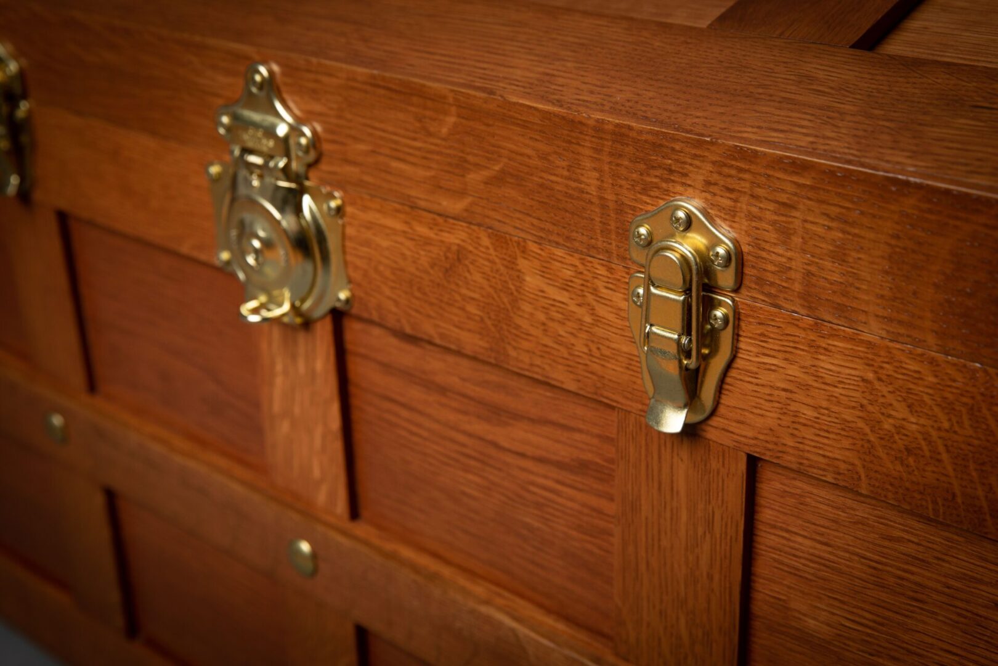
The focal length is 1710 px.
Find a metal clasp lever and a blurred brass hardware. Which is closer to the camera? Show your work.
Metal clasp lever: pixel (682, 311), depth ≈ 61.8 cm
Blurred brass hardware: pixel (275, 211), depth ≈ 73.1 cm
Compare the depths: 61.8 < 73.1
Answer: metal clasp lever
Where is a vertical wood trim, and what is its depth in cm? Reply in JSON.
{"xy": [304, 414], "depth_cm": 78.1}
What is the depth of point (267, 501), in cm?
81.4
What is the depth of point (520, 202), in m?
0.650
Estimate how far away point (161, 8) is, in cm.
75.6
